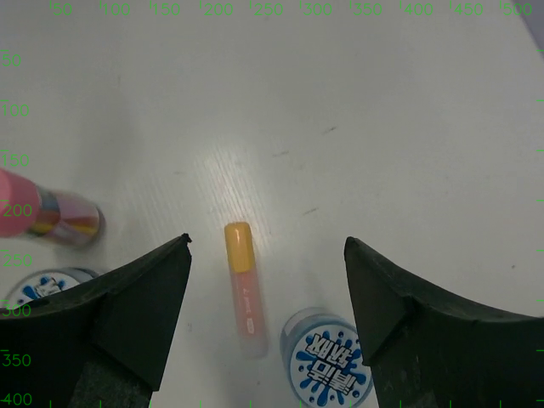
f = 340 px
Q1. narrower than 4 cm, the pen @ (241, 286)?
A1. Yes.

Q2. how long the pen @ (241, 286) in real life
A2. 12.1 cm.

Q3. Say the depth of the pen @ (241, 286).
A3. Somewhere near 29.2 cm.

